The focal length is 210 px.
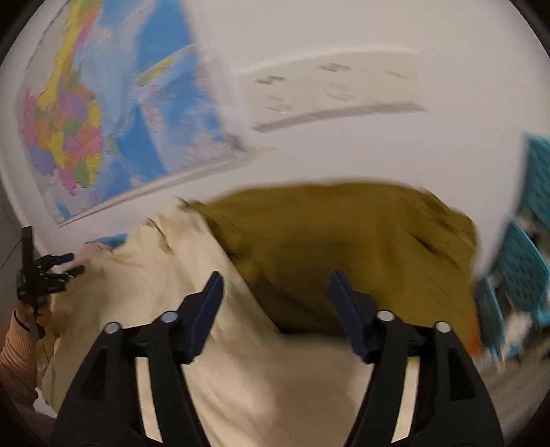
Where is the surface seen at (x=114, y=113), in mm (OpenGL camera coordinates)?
(-282, 192, -248)

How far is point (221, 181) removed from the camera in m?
0.297

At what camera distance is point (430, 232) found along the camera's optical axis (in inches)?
7.30

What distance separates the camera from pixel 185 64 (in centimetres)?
19.8

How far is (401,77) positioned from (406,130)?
0.215 feet

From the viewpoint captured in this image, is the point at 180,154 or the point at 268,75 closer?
the point at 268,75

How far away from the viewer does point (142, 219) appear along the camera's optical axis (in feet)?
1.264

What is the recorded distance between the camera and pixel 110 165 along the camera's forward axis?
1.034 feet

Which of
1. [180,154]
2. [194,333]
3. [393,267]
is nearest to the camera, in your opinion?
[194,333]

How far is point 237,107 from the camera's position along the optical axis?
22.9 centimetres

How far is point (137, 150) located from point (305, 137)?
27.7 centimetres

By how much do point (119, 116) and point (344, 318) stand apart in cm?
41.0

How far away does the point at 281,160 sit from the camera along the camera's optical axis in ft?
0.857

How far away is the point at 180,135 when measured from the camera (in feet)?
0.866

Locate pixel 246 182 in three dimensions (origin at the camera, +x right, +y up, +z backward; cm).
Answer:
(-4.3, 5.8, -29.0)

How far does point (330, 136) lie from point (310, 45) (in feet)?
0.373

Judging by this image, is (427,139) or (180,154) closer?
(427,139)
